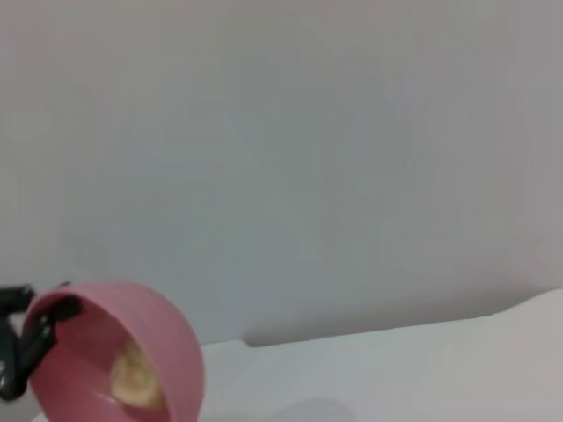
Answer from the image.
Report the depth value at point column 221, row 387.
Answer:
60.8 cm
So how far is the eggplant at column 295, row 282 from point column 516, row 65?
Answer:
Not visible
For point column 149, row 58 and point column 519, row 235, how much farther from the camera is the first?
Answer:
8.8 cm
Looking at this photo, what's the depth of the plain pale wall at column 352, row 132?
Answer:
50.8 cm
